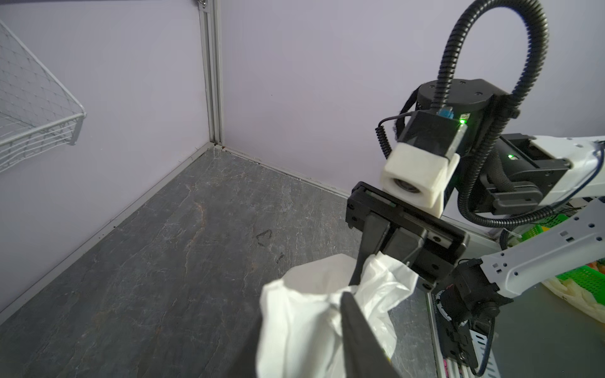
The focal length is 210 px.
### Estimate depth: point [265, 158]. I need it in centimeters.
Depth: 77.4 cm.

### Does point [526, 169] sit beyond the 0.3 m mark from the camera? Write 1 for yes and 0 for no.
0

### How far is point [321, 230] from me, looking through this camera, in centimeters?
The camera is 57.5 cm from point [321, 230].

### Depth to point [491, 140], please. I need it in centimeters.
Looks like 16.8 cm.

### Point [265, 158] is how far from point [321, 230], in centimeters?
roughly 34.1 cm

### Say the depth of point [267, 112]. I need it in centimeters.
About 67.3 cm from the camera.

